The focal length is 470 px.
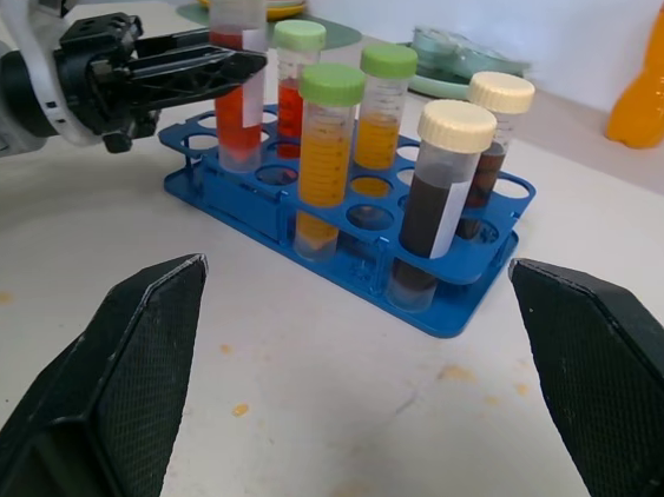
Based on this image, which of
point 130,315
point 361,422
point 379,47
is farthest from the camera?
point 379,47

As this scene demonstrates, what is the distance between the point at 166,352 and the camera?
76 mm

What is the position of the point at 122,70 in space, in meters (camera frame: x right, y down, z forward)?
(-0.104, -0.089, 0.225)

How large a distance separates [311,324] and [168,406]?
192mm

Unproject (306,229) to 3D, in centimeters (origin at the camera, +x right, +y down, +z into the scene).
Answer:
(-1.5, -1.2, 28.1)

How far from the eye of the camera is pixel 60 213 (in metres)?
0.32

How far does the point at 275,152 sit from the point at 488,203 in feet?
0.49

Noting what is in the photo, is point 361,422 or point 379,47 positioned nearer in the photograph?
point 361,422

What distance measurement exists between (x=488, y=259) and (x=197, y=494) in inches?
6.98

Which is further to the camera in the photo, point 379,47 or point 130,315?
point 379,47

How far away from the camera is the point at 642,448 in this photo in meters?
0.06

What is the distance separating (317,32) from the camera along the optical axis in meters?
0.30

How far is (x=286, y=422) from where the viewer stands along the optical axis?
0.701ft

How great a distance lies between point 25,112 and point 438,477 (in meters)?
0.27

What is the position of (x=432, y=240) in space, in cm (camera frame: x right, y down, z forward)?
(5.1, -0.4, 23.7)

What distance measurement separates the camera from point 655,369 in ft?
0.20

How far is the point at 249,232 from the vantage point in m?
0.31

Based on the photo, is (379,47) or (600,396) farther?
(379,47)

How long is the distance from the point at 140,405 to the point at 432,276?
20.3cm

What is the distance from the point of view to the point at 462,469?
20.5cm

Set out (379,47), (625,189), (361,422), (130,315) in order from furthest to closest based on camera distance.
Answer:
(625,189)
(379,47)
(361,422)
(130,315)

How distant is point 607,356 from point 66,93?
9.92 inches

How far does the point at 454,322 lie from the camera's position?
26.7cm
